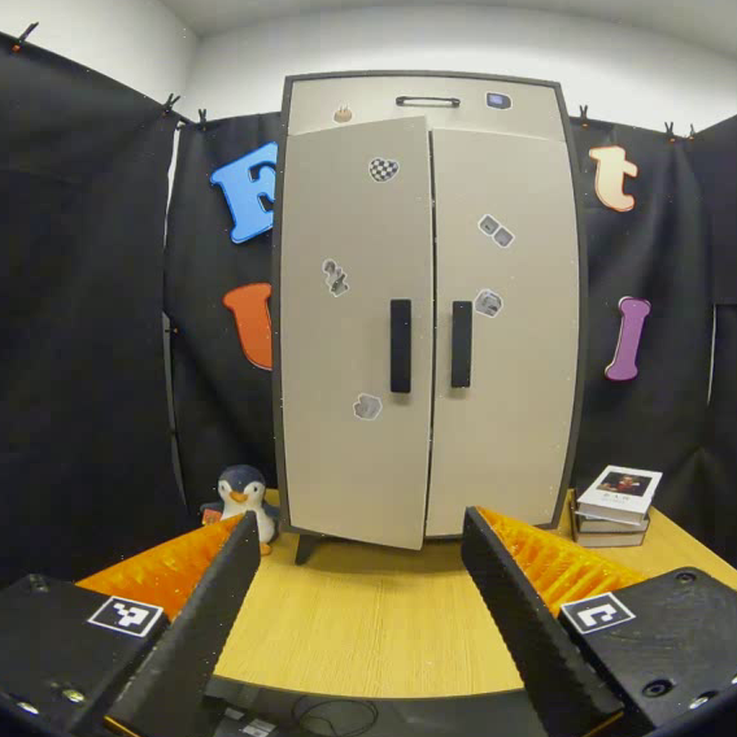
To put the small penguin toy where the shoe cabinet near x=427, y=315 is, should it go right or left in the photo?
=> right
Which vertical direction in the frame gets the shoe cabinet near x=427, y=315 over to the small penguin toy?
=> down
Does the shoe cabinet near x=427, y=315 stay within the width that fits between gripper fingers opened to 90 cm? (Y/N)
=> Y
